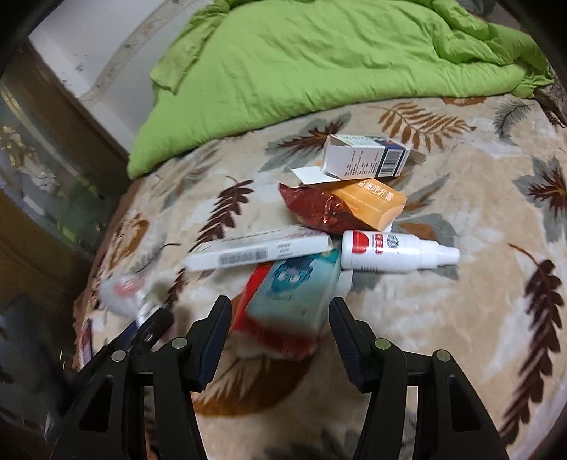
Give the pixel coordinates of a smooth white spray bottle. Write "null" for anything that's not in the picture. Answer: <393, 251>
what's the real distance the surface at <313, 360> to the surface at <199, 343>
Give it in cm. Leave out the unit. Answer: 9.6
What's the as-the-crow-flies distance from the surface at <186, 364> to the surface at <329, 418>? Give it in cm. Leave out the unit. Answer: 11.0
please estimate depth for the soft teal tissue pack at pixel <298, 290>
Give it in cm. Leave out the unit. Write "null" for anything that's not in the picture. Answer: 15.1
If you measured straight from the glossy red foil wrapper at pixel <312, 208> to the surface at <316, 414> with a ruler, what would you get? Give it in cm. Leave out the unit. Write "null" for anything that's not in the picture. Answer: 15.8
